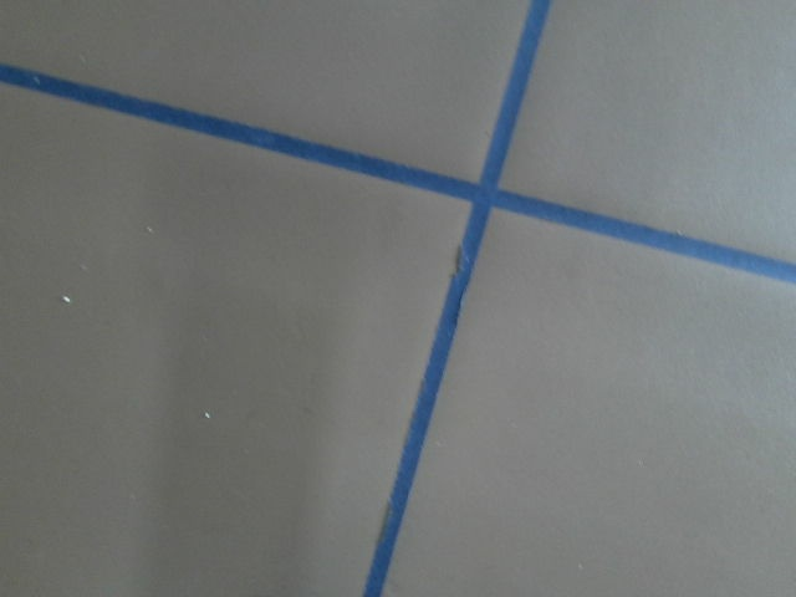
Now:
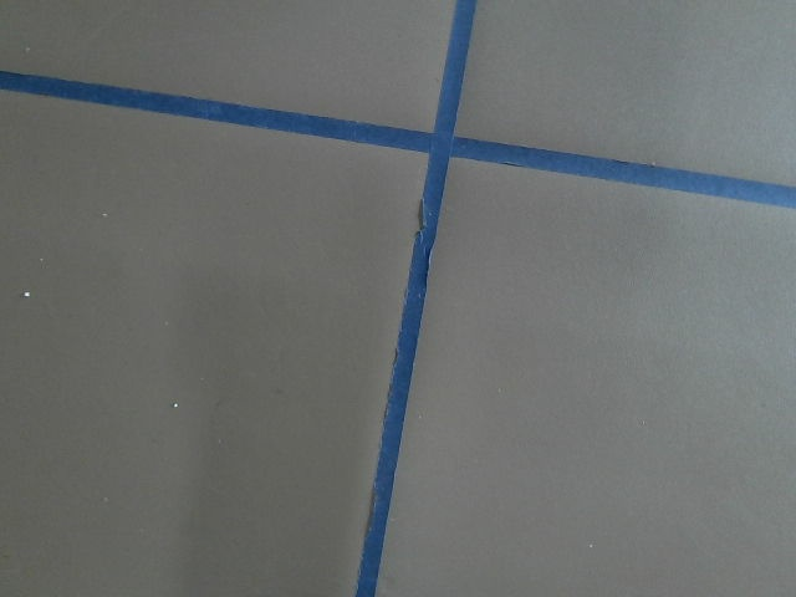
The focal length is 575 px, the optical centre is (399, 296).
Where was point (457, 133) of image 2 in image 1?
[500, 186]
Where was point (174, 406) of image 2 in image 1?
[205, 415]
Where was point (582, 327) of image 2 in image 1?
[596, 376]
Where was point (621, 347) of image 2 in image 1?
[628, 396]
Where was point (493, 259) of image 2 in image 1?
[521, 306]
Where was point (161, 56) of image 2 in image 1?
[218, 80]
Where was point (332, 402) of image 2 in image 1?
[359, 424]
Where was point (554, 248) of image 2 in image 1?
[578, 301]
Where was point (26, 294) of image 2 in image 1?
[70, 299]
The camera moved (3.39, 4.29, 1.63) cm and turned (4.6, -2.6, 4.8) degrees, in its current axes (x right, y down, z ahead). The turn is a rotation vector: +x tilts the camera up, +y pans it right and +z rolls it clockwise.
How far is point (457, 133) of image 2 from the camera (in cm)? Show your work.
Same point in image 1: (500, 186)
Lens distortion: small
Without the rotation = (500, 186) rotated by (-4.6, 2.6, -4.8) degrees = (518, 223)
Shift in y = 223 - 133 = 90 px
Pixels from centre = 223 - 296 = -73 px
Depth = (focal length * move down - pixels from centre * move ahead) / shift = (575 * 4.29 - (-73) * 1.63) / 90 = (2466.75 - (-118.99)) / 90 = 2585.74 / 90 = 28.7 cm
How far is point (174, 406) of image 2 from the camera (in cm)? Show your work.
Same point in image 1: (205, 415)
Lens distortion: small
Without the rotation = (205, 415) rotated by (-4.6, 2.6, -4.8) degrees = (242, 477)
Shift in y = 477 - 406 = 71 px
Pixels from centre = 477 - 296 = 181 px
Depth = (focal length * move down - pixels from centre * move ahead) / shift = (575 * 4.29 - 181 * 1.63) / 71 = (2466.75 - 295.03) / 71 = 2171.72 / 71 = 30.6 cm
